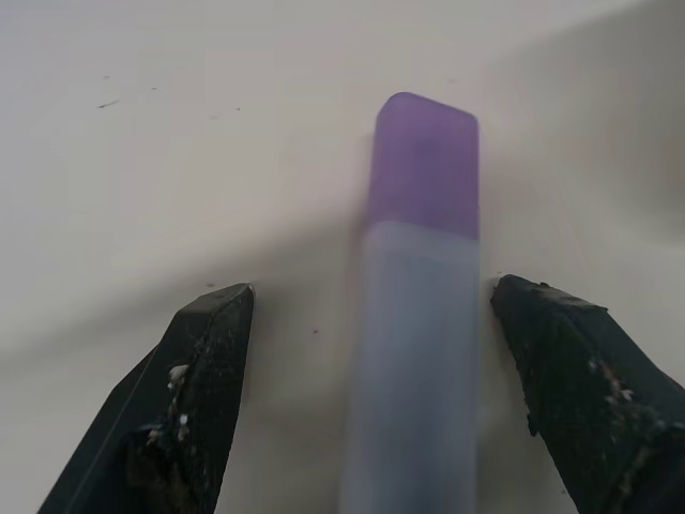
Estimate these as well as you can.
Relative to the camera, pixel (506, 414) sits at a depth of 0.094 m.
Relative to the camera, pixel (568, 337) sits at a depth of 0.072 m.
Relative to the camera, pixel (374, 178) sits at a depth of 0.101 m.
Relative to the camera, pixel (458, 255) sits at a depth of 0.096 m.
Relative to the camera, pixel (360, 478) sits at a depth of 0.078 m.
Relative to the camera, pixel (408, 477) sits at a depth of 0.075 m.
